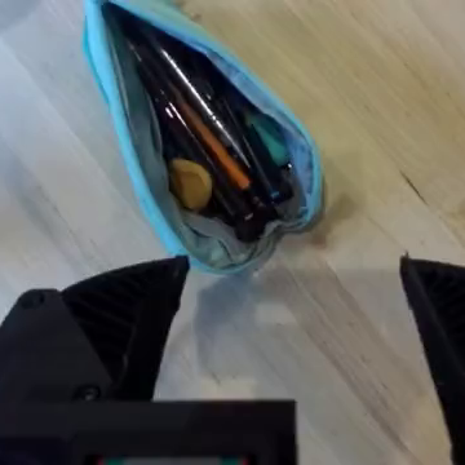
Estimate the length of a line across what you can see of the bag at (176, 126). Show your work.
True size ≈ 9.0 cm
Opposite edges: (126, 160), (255, 76)
Size in the image = √((255 - 126)² + (160 - 76)²) = 154 px
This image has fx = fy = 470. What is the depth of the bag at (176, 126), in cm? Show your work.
Distance = focal length · true size / size in the image = 470 · 9.0 / 154 = 27.5 cm
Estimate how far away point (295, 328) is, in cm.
36.1
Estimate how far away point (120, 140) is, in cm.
27.7
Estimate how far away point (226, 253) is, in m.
0.308
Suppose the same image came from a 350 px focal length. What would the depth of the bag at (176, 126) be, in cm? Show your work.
Distance = focal length · true size / size in the image = 350 · 9.0 / 154 = 20.5 cm
